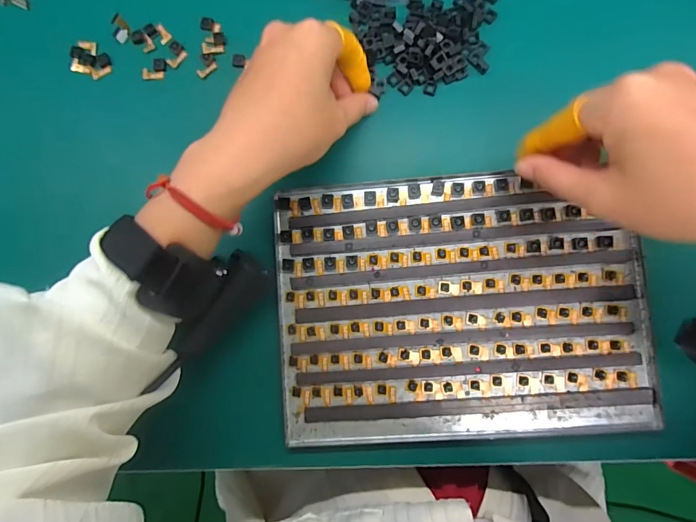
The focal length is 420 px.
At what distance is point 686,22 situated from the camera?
0.309m

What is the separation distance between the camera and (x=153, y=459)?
0.268 metres

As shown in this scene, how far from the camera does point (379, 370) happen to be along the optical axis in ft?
0.960

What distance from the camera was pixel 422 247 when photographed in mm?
298

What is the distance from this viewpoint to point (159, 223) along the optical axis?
0.215 m

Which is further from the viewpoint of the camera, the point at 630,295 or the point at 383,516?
the point at 630,295

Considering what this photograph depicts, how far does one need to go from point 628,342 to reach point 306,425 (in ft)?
0.744

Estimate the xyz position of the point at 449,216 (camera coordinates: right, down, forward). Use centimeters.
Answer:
(7.2, -3.2, 29.7)

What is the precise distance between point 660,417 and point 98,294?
346mm

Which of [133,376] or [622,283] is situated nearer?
[133,376]

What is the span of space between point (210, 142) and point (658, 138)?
0.701 ft

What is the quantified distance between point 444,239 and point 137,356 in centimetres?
20.6

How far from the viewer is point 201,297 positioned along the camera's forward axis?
251 millimetres

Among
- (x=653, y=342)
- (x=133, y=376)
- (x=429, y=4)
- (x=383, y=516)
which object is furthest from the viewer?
(x=429, y=4)

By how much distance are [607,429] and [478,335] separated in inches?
4.15

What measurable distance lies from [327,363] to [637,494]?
0.914 meters

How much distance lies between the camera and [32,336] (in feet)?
0.637

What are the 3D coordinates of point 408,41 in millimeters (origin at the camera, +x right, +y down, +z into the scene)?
(43, -158, 301)

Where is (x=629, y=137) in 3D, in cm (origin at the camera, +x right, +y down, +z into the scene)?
(12.8, -5.6, 19.2)

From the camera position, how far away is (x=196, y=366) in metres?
0.275

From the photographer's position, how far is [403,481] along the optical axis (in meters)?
0.323

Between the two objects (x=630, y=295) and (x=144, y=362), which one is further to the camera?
(x=630, y=295)

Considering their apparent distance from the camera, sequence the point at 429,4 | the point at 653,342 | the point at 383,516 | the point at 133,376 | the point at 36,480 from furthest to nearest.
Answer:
the point at 429,4 > the point at 653,342 > the point at 383,516 > the point at 133,376 > the point at 36,480
